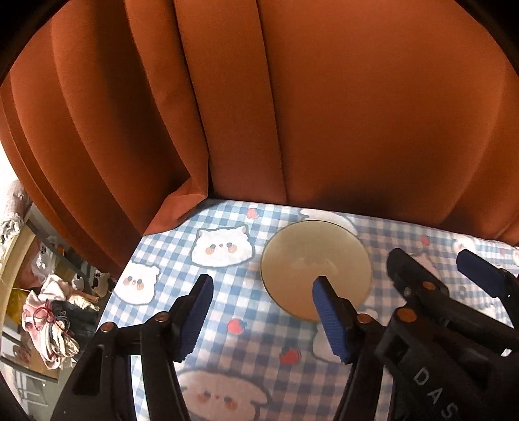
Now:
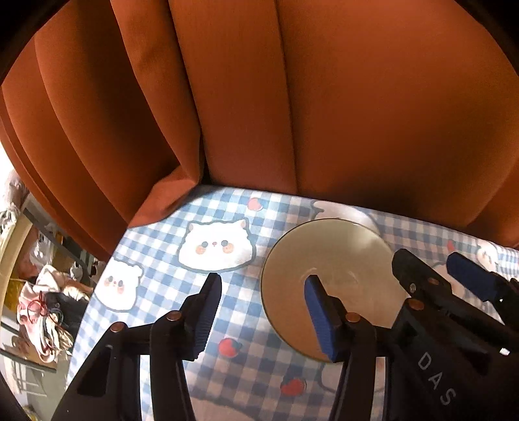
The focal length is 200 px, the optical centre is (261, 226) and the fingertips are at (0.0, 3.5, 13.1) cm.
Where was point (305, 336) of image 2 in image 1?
[299, 307]
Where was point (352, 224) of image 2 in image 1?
[333, 225]
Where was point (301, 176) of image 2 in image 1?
[289, 189]
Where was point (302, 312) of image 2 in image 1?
[295, 290]
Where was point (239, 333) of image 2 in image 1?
[244, 314]
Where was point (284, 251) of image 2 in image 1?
[276, 245]
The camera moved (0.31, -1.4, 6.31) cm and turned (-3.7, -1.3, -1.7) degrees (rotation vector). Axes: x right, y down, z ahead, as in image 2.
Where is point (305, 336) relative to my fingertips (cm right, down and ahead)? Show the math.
Match in image 1: (299, 307)
Lens distortion: too large to triangulate
Depth by eye ≈ 13.2 cm
Right of the camera ≈ 3.3 cm
Down from the camera ≈ 8.3 cm
From the fingertips = (right, down, depth) - fingertips = (3.3, 8.3, 13.2) - (0.0, 3.5, 13.1) = (3.3, 4.8, 0.1) cm
Would the fingertips close on that exact spot? no
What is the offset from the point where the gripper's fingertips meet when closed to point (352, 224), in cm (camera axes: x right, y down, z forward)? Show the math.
Match in image 1: (333, 225)
Lens distortion: too large to triangulate
Depth by eye ≈ 17.5 cm
Right of the camera ≈ 8.6 cm
Down from the camera ≈ -0.2 cm
From the fingertips = (right, down, depth) - fingertips = (8.6, -0.2, 17.5) - (0.0, 3.5, 13.1) = (8.6, -3.7, 4.4) cm
Would the fingertips close on that exact spot? no
